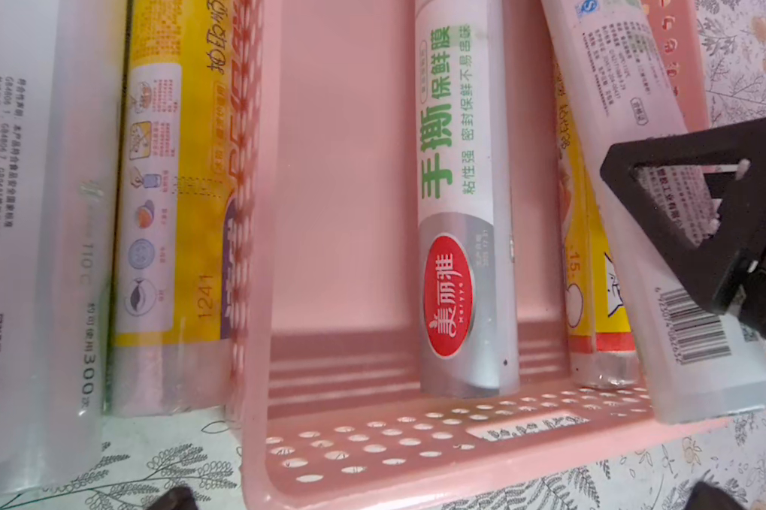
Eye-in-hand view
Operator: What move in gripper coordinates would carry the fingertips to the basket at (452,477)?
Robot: left: 1 millimetre, down: 63 millimetres and forward: 52 millimetres
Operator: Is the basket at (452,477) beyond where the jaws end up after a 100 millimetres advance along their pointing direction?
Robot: no
